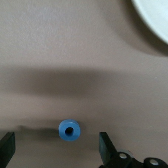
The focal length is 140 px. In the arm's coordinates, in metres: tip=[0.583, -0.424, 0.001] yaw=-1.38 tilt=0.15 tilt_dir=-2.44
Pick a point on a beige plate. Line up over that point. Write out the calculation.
Beige plate: pixel (164, 20)
Spot straight below the gripper: (57, 134)
Offset right in the picture ≈ 0.119 m
Offset up in the picture ≈ 0.124 m
Picture right, in the arm's axes = (cos(yaw), sin(yaw)) = (cos(-1.38), sin(-1.38)) = (0.190, -0.982)
Picture up, in the arm's axes = (-sin(yaw), cos(yaw)) = (0.982, 0.190)
Move = offset right × picture right + offset up × picture up = 0.119 × (0.190, -0.982) + 0.124 × (0.982, 0.190) = (0.144, -0.093) m
Goal = tip + move = (0.583, -0.424) + (0.144, -0.093) = (0.727, -0.517) m
Length of the move = √(0.144² + (-0.093)²) = 0.171 m
Lined up before the move (within 0.02 m)? 0.171 ≥ 0.02, so no
